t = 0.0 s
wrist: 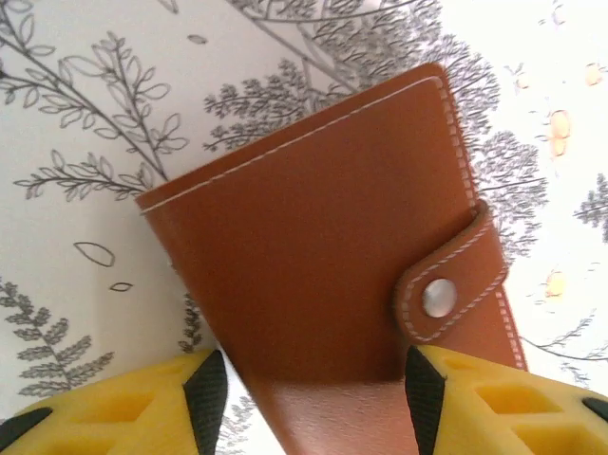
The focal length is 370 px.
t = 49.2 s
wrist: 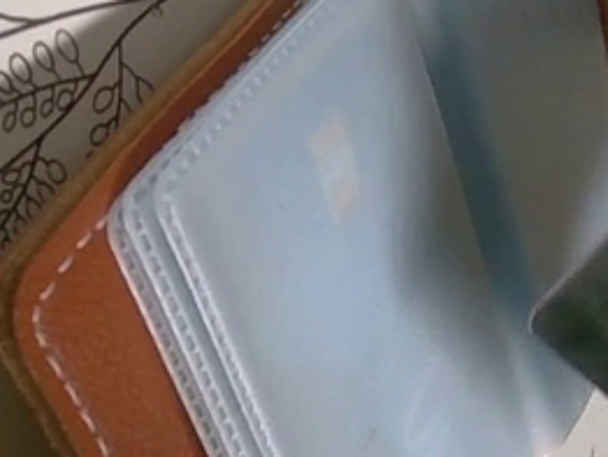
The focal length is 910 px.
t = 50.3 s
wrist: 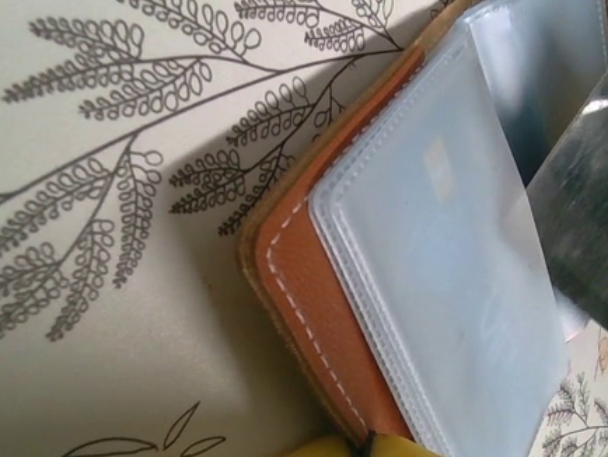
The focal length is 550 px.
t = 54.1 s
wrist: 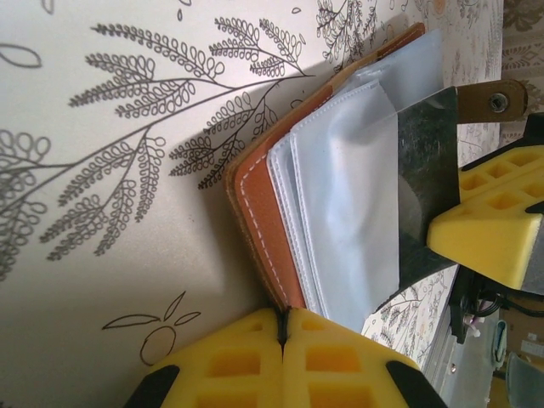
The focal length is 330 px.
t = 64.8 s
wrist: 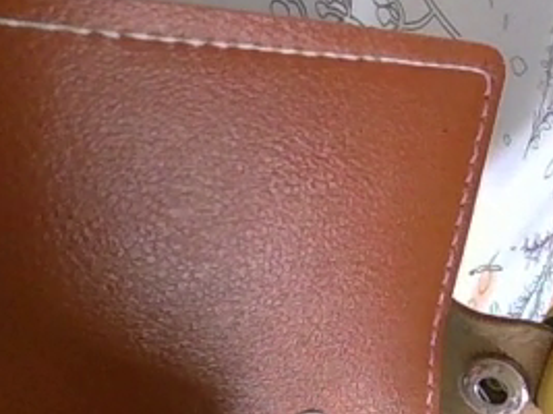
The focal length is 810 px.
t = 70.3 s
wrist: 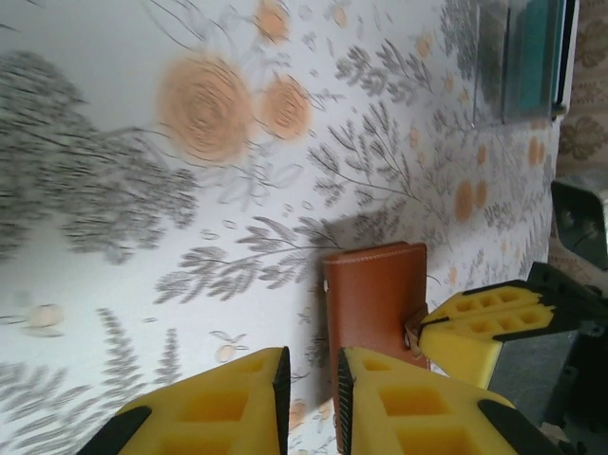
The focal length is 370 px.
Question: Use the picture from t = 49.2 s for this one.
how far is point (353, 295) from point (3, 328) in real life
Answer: 1.9 inches

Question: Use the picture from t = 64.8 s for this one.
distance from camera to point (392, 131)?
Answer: 3.8 inches

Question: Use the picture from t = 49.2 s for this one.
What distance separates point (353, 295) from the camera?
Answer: 4.1 inches

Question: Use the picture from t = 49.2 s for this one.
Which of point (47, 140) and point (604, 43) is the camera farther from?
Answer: point (604, 43)

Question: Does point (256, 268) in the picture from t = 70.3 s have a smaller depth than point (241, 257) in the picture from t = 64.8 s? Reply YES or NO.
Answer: NO

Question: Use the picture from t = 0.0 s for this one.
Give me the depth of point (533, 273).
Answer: 5.3 inches

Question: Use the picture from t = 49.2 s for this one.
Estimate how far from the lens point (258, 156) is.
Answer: 3.5 inches

